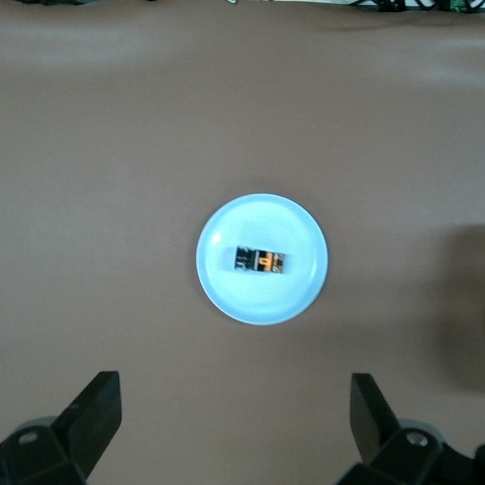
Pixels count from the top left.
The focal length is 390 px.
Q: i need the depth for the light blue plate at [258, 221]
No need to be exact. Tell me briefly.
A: I'd estimate 57 centimeters.
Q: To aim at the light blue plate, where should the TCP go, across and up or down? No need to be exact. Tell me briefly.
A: I'd say 1 centimeter right and 6 centimeters up.
